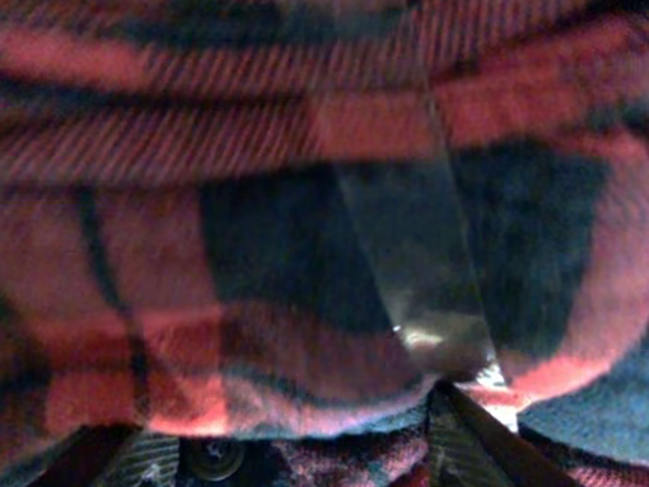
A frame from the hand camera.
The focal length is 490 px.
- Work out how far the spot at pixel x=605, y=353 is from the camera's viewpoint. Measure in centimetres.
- 9 centimetres.
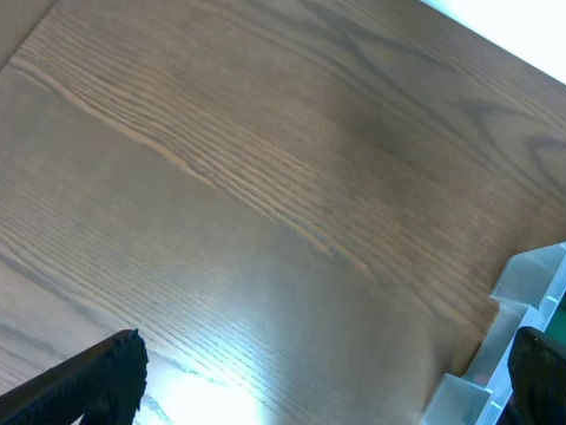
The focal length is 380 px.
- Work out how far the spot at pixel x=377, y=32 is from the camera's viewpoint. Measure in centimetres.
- 49 centimetres.
